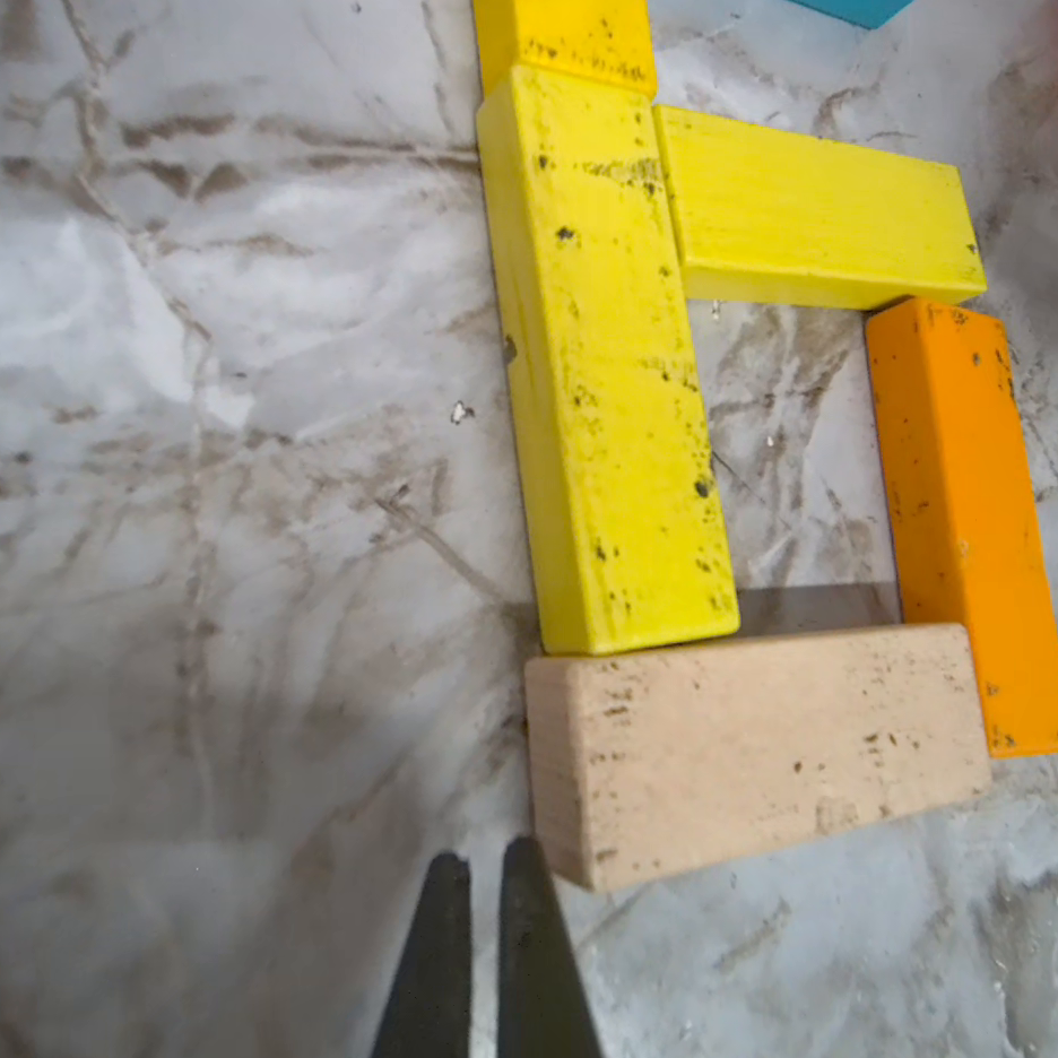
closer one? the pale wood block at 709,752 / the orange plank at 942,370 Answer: Pretty sure it's the pale wood block.
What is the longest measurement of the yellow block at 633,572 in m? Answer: It's about 0.088 m long.
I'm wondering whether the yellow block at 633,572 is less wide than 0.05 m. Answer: Yep.
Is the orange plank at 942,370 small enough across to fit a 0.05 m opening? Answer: Yep.
